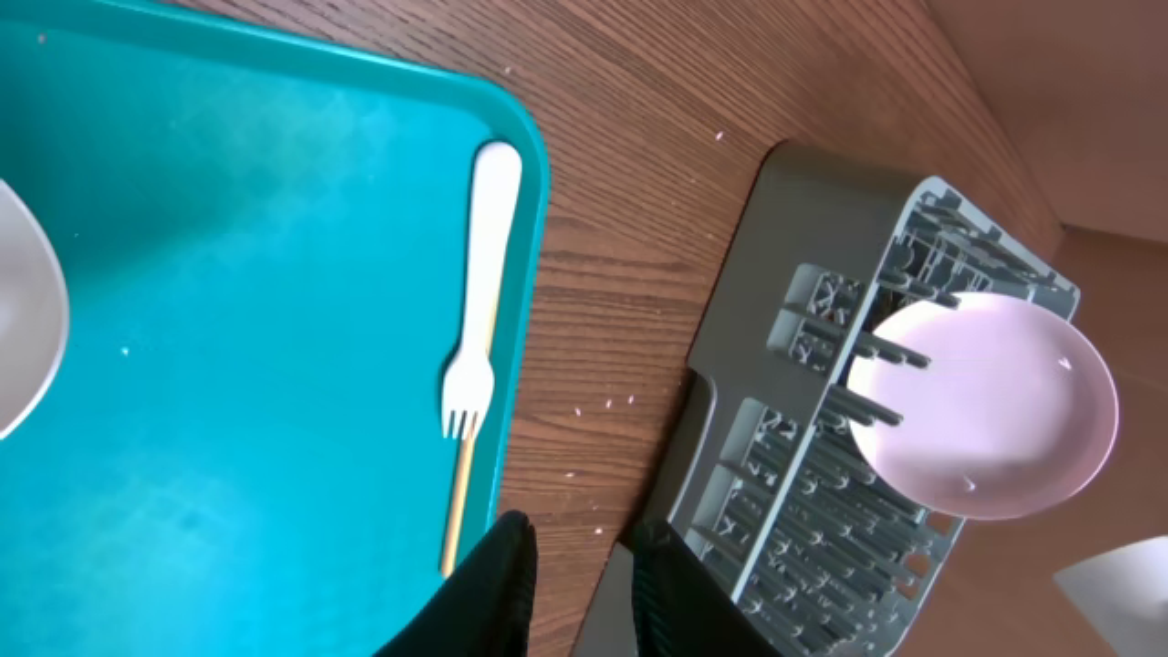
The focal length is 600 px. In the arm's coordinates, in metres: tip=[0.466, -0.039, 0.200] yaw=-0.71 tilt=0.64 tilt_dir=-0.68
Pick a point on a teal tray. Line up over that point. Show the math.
Teal tray: at (238, 156)
Going straight down, the gripper lands at: (287, 241)
Error right in the image ≈ -0.010 m
Error up in the image ≈ 0.035 m
Image right, in the arm's axes = (cos(yaw), sin(yaw)) = (cos(-0.71), sin(-0.71)) = (0.758, -0.652)
Image up, in the arm's axes = (-sin(yaw), cos(yaw)) = (0.652, 0.758)
Move = error right · image right + error up · image up = -0.010 · (0.758, -0.652) + 0.035 · (0.652, 0.758) = (0.015, 0.033) m
Target = tip + move = (0.466, -0.039) + (0.015, 0.033) = (0.481, -0.006) m
Length of the move = √(0.015² + 0.033²) = 0.036 m
Lined up already (within 0.02 m)? 0.036 ≥ 0.02, so no
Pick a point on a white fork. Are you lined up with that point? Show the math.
White fork: at (468, 385)
Going straight down, the gripper lands at: (287, 241)
Error right in the image ≈ 0.069 m
Error up in the image ≈ -0.086 m
Image right, in the arm's axes = (cos(yaw), sin(yaw)) = (cos(-0.71), sin(-0.71)) = (0.758, -0.652)
Image up, in the arm's axes = (-sin(yaw), cos(yaw)) = (0.652, 0.758)
Move = error right · image right + error up · image up = 0.069 · (0.758, -0.652) + (-0.086) · (0.652, 0.758) = (-0.004, -0.110) m
Target = tip + move = (0.466, -0.039) + (-0.004, -0.110) = (0.462, -0.149) m
Length of the move = √((-0.004)² + (-0.110)²) = 0.110 m
Lined up (within 0.02 m)? 0.110 ≥ 0.02, so no
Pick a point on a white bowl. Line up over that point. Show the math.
White bowl: at (33, 298)
Going straight down, the gripper lands at: (287, 241)
Error right in the image ≈ -0.076 m
Error up in the image ≈ 0.004 m
Image right, in the arm's axes = (cos(yaw), sin(yaw)) = (cos(-0.71), sin(-0.71)) = (0.758, -0.652)
Image up, in the arm's axes = (-sin(yaw), cos(yaw)) = (0.652, 0.758)
Move = error right · image right + error up · image up = -0.076 · (0.758, -0.652) + 0.004 · (0.652, 0.758) = (-0.055, 0.053) m
Target = tip + move = (0.466, -0.039) + (-0.055, 0.053) = (0.411, 0.014) m
Length of the move = √((-0.055)² + 0.053²) = 0.076 m
Lined up already (within 0.02 m)? 0.076 ≥ 0.02, so no
